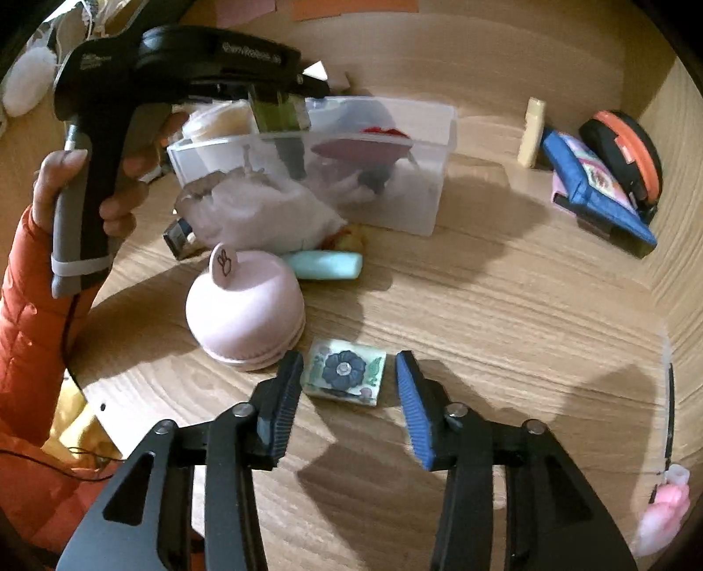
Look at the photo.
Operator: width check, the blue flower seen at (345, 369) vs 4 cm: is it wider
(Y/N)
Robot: N.
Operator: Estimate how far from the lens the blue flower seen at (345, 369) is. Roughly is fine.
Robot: Approximately 12 cm.
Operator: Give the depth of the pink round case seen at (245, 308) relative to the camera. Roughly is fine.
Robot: Approximately 11 cm.
